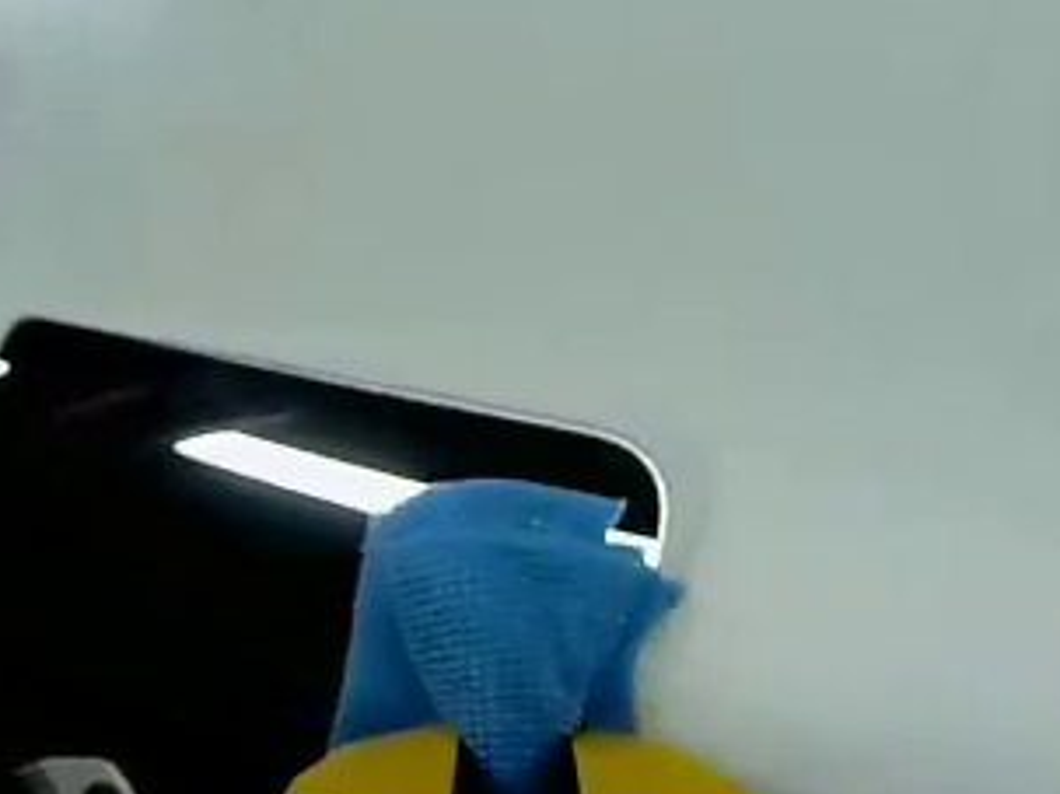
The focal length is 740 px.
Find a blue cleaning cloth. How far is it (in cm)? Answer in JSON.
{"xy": [502, 620], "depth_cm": 10.5}
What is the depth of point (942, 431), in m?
0.13
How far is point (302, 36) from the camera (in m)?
0.24
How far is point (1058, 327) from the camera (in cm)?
12.7
